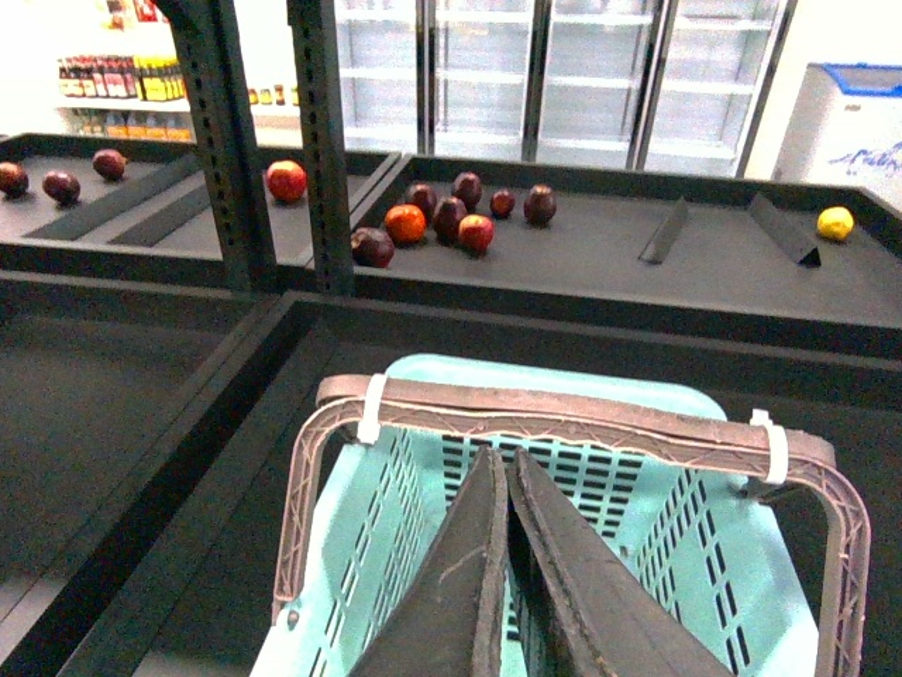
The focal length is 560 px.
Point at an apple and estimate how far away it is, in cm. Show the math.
Pixel: (477, 229)
Endpoints: (467, 249), (483, 216)
Size in pixels = sqrt((483 - 467)**2 + (249 - 216)**2) = 37 px
Physical size ~ 7.5 cm
Distance = focal length * physical size / size in pixels = 560 * 7.5 / 37 = 113.5 cm
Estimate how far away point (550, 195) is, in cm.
129.9
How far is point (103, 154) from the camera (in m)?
1.52
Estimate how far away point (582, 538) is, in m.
0.07
